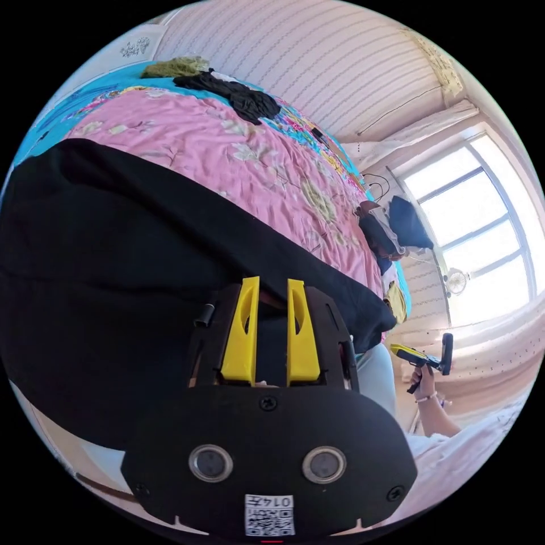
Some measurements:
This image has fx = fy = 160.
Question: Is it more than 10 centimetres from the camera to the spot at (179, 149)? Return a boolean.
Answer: True

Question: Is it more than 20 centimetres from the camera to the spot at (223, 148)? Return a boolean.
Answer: True

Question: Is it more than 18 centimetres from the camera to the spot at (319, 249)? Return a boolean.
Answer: True

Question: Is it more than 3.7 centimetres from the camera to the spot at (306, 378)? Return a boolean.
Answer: True

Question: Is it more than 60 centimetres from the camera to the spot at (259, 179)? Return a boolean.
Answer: False

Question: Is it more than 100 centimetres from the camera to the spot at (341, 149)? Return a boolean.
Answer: True

